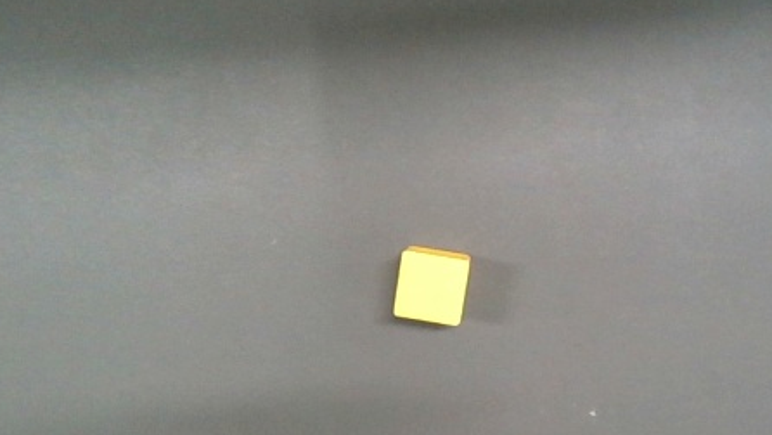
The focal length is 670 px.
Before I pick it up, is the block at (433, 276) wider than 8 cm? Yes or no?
no

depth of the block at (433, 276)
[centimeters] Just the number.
50.0

